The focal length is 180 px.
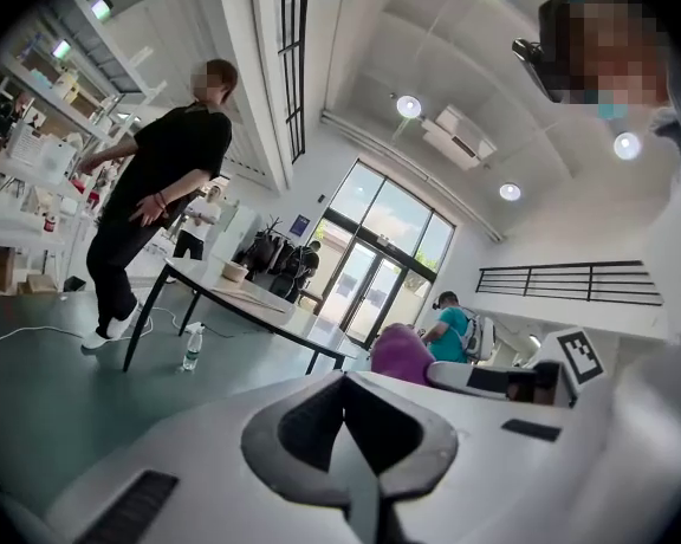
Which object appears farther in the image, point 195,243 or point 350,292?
point 350,292

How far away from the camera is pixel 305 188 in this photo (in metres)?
3.918

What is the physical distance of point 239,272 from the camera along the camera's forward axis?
103.2 centimetres

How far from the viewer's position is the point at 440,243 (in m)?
4.769

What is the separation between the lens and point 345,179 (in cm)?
432.3

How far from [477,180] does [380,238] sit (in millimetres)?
3491

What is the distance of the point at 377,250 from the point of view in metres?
4.353

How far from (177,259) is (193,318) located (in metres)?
1.161

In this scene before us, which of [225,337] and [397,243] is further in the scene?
[397,243]

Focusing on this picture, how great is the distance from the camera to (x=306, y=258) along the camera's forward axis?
240.0 centimetres

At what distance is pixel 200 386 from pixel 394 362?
136.1 cm

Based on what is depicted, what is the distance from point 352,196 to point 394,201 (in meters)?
1.154

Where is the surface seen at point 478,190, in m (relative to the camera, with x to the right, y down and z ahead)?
(4.182, -2.534, 4.432)

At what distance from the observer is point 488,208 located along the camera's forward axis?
446.8 centimetres

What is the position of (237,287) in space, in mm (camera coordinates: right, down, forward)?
(-599, 87, 941)

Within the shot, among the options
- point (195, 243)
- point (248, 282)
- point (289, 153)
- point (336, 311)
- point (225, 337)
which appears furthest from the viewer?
point (336, 311)

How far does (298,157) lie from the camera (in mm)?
3911

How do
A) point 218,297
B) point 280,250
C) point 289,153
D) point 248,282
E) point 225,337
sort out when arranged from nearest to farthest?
1. point 218,297
2. point 248,282
3. point 225,337
4. point 289,153
5. point 280,250

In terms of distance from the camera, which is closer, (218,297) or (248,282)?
(218,297)

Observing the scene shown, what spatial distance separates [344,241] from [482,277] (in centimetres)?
420.8

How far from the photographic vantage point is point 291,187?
3.835 meters

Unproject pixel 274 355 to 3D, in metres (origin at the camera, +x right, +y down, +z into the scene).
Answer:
(-0.753, 0.950, 1.834)

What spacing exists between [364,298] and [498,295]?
364.3 centimetres
